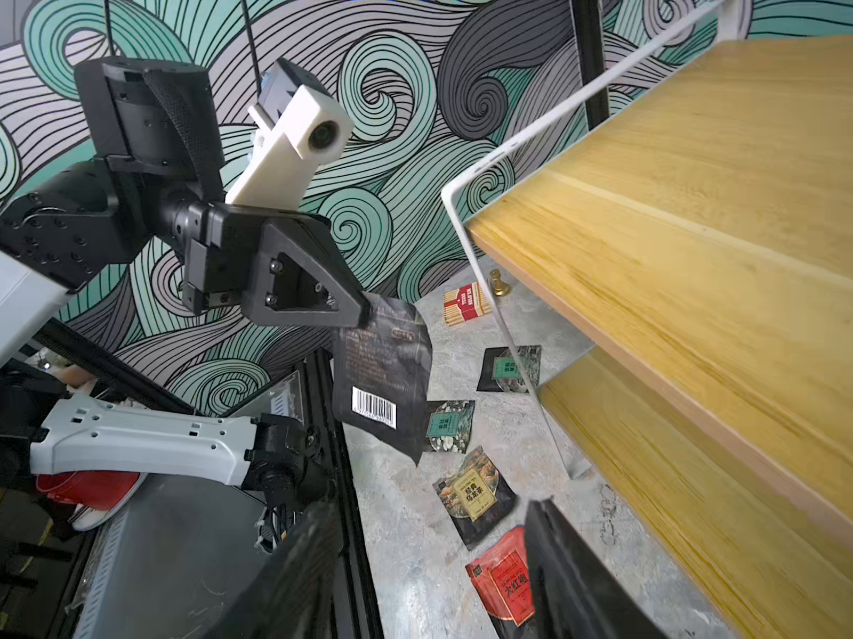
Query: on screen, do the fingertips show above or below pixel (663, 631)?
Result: The fingertips appear above pixel (663, 631) in the camera image.
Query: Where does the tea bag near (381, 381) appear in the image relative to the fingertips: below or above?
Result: In the image, the tea bag near (381, 381) is above the fingertips.
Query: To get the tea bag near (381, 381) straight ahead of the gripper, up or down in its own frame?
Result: To aim directly at the tea bag near (381, 381), the end effector must shift, in its own frame, down.
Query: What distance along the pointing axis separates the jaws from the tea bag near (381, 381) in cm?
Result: Moving straight along its axis, the tool tip reaches the level of the tea bag after 11.9 cm.
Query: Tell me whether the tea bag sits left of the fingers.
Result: Yes
